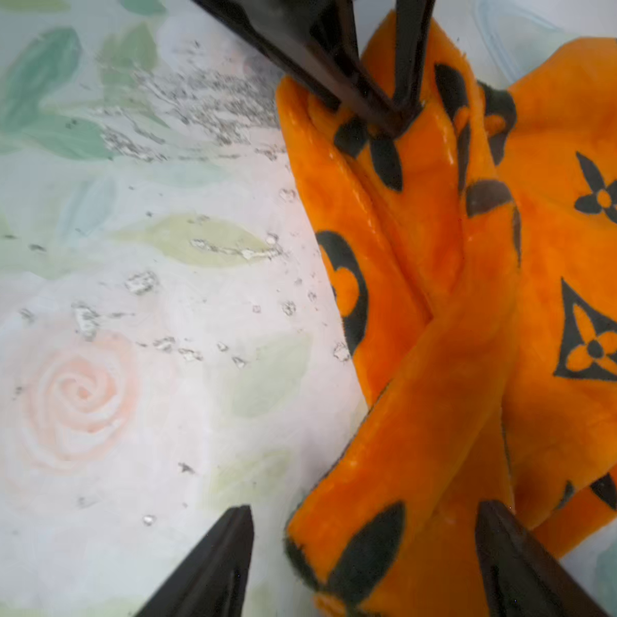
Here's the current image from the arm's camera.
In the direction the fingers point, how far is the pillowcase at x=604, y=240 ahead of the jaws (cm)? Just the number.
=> 12.6
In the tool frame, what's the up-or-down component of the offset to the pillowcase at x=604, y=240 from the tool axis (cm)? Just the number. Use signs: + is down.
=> -3.8
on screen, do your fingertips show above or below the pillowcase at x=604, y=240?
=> below
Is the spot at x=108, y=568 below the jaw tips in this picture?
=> yes
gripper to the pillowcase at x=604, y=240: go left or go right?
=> right
